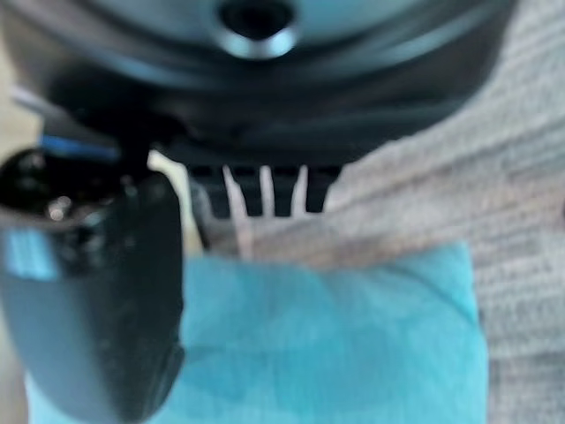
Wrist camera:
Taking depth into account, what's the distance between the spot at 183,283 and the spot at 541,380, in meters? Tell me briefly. I get 0.313 m.
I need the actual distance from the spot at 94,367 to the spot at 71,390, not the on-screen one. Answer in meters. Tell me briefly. About 0.013 m apart.
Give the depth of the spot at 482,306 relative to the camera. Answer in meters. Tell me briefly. 0.250 m from the camera.
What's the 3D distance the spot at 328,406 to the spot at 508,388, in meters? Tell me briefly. 0.209 m or so.
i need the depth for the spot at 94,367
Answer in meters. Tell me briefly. The depth is 0.075 m.
